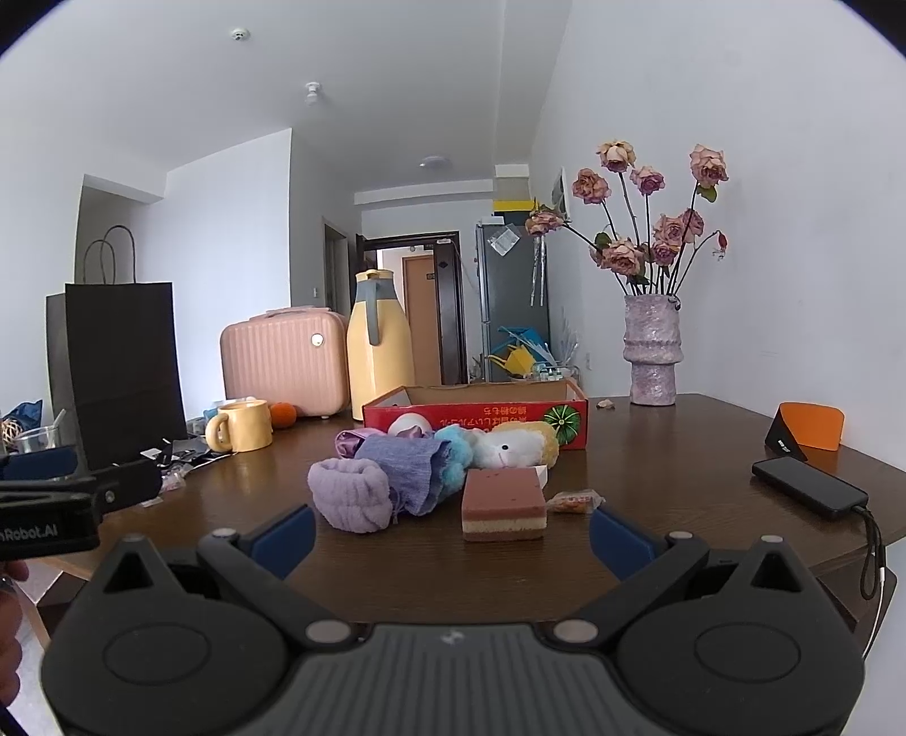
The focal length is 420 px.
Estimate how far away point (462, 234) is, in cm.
489.3
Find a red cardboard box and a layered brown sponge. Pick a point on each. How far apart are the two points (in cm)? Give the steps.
Red cardboard box: at (482, 411), depth ≈ 59.9 cm
Layered brown sponge: at (503, 504), depth ≈ 34.2 cm
Gap across the image ≈ 7.4 cm
Depth gap = 59.9 − 34.2 = 25.7 cm
Straight-line distance = √(gap across the image² + depth gap²) = √(7.4² + 25.7²) = 26.7 cm
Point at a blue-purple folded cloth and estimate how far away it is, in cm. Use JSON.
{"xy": [408, 465], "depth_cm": 40.6}
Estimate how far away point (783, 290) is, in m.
0.59
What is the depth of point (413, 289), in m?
5.40
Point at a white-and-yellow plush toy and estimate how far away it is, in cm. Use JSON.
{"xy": [510, 448], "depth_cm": 45.3}
